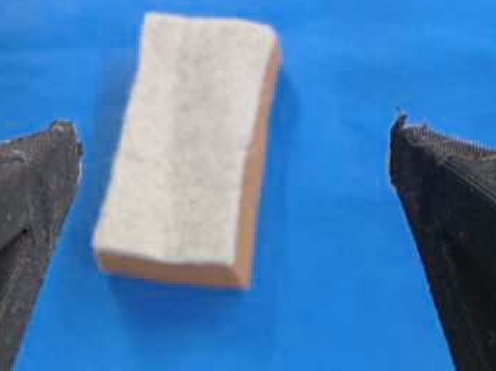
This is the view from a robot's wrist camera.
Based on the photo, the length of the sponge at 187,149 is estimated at 10.6 centimetres.
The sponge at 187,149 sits 34.8 centimetres from the camera.
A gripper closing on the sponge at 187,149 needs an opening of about 5.7 centimetres.
